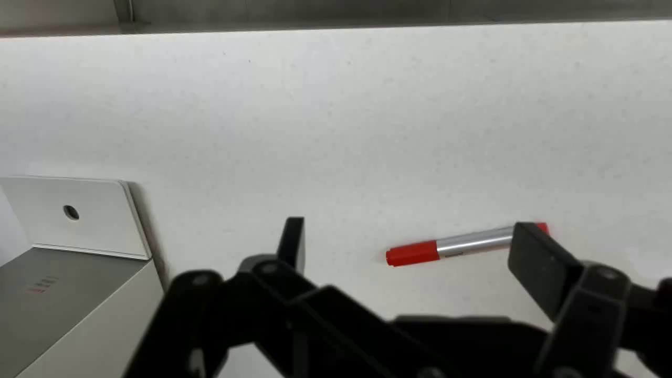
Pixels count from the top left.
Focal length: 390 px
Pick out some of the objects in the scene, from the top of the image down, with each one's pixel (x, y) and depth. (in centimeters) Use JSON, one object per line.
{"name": "red and silver marker", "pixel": [485, 240], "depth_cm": 33.3}
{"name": "white and gray box", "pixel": [80, 302], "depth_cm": 39.5}

